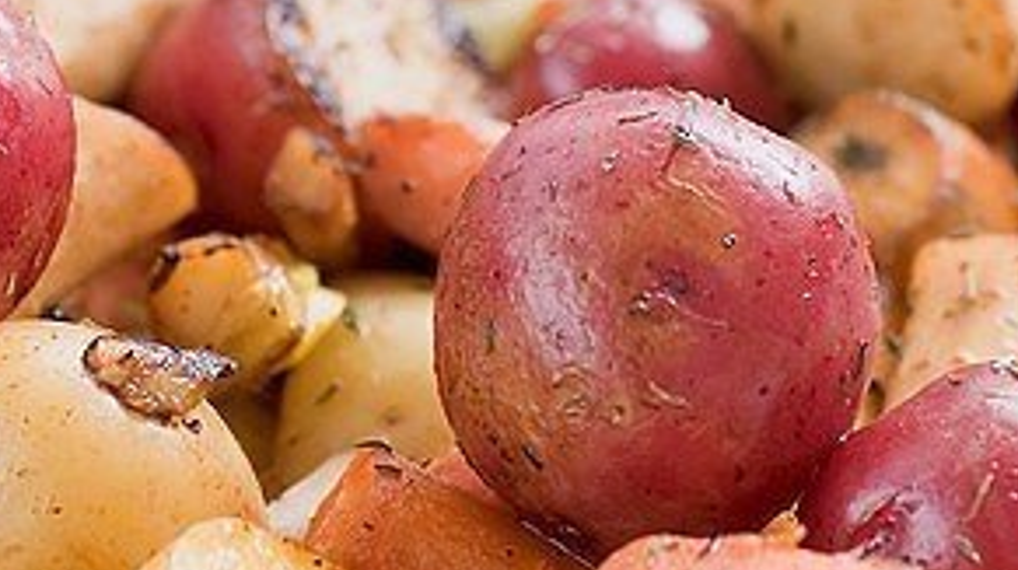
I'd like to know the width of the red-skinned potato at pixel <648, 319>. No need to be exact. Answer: 4 cm.
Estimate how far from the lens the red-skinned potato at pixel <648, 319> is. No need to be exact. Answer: 57 cm.
